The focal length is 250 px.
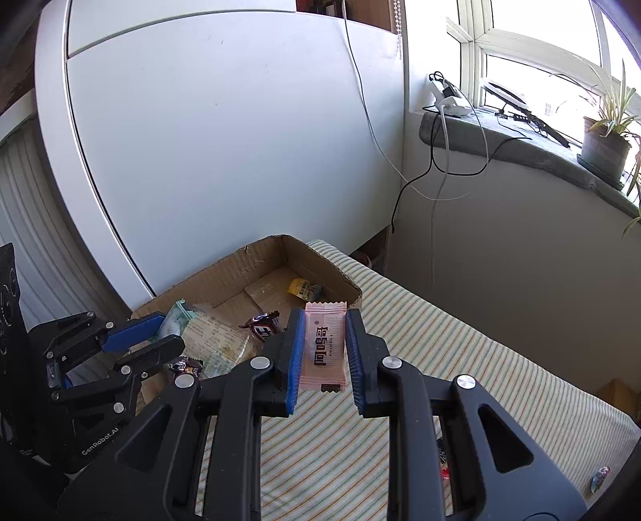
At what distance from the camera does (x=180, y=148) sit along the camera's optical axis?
236mm

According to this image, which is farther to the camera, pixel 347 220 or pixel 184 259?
pixel 347 220

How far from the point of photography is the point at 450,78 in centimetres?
75.9

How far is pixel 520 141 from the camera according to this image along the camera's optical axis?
341mm

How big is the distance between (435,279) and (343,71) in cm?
56.5

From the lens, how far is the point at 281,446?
18.4 centimetres

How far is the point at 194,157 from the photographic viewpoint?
25.4cm

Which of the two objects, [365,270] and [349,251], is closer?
[365,270]

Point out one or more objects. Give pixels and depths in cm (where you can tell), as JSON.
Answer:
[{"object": "round colourful sweet", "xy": [599, 477]}, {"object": "white wall panel", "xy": [220, 140], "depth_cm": 26.8}]

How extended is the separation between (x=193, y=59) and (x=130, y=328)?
11.06 inches

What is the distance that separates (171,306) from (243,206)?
175 mm

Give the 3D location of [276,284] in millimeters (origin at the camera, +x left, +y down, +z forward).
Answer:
(65, 45, 353)

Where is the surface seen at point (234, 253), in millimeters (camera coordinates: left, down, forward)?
(120, 1, 324)

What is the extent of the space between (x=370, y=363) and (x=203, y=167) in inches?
11.40

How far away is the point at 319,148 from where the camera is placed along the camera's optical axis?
39.0cm

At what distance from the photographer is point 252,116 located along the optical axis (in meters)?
0.281

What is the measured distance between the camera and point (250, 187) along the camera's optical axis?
33.4 cm

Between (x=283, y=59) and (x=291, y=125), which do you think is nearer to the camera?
(x=283, y=59)
